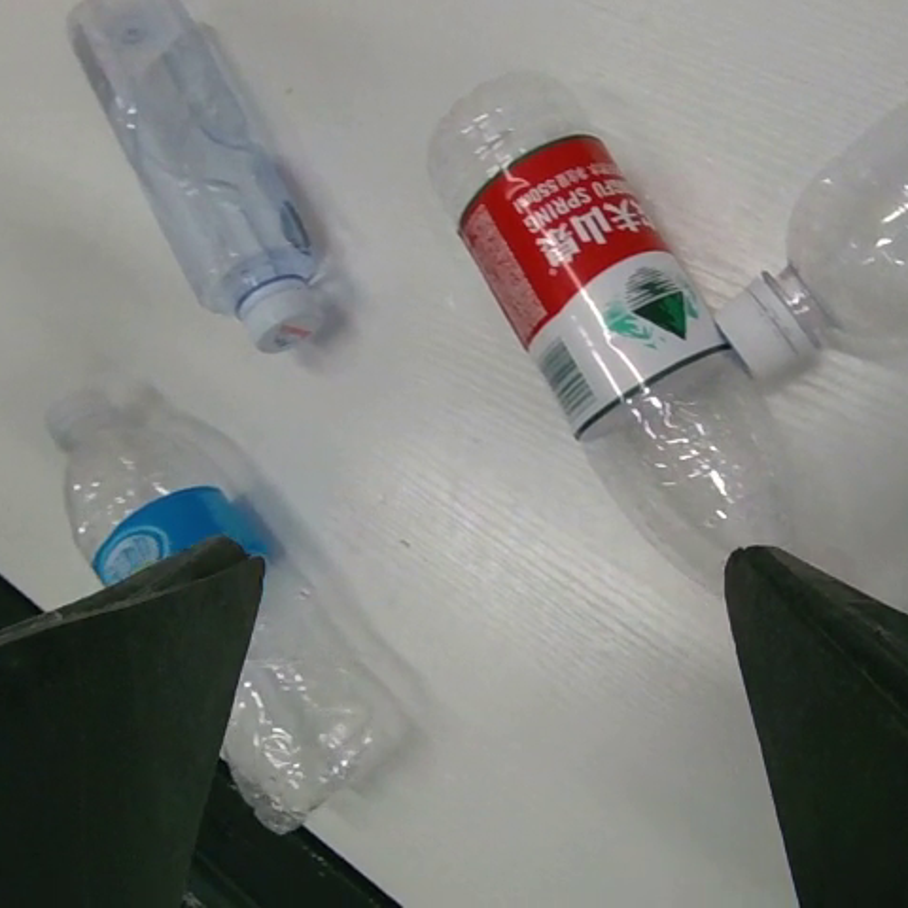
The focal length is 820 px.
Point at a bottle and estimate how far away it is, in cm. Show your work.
Pixel: (159, 76)
Edge pixels: (146, 194), (264, 137)
Span in the image = sqrt((264 - 146)**2 + (194 - 137)**2) = 131 px
Physical span ~ 5.8 cm
Depth = focal length * physical span / span in the image = 820 * 5.8 / 131 = 36.3 cm
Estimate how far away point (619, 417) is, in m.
0.27
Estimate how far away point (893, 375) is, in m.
0.29
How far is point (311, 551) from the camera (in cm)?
38.0
